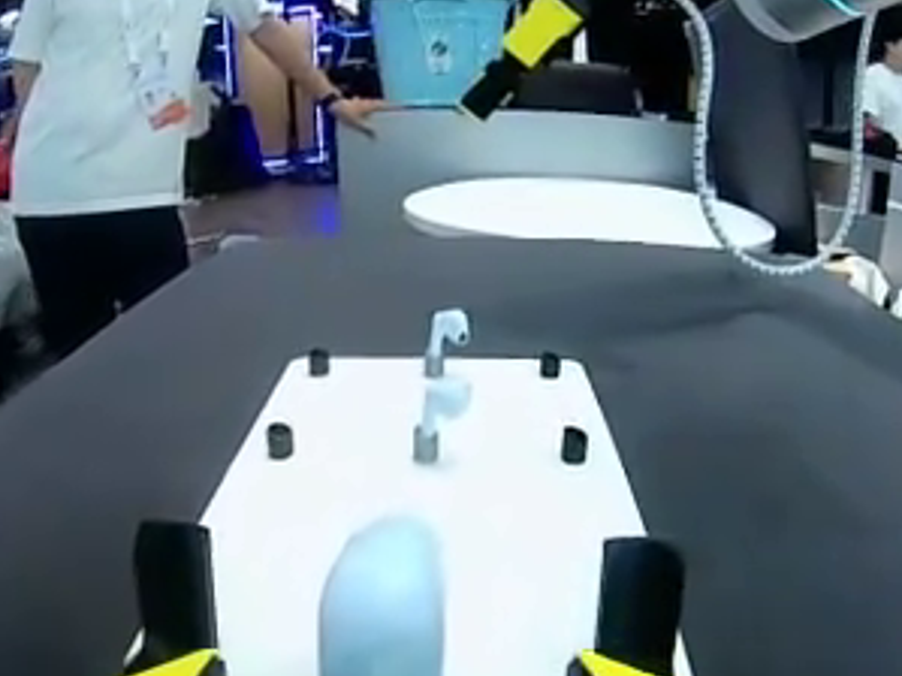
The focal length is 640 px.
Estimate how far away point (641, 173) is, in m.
1.25
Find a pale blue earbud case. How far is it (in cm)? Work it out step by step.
Position in the image: (381, 644)
Opposite edges: (318, 650), (441, 650)
Span in pixels = 441 − 318 = 123 px
Real span ≈ 2.1 cm
Distance from the camera = focal length × real span / span in pixels = 640 × 2.1 / 123 = 10.9 cm
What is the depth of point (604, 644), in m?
0.13
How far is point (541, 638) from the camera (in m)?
0.17
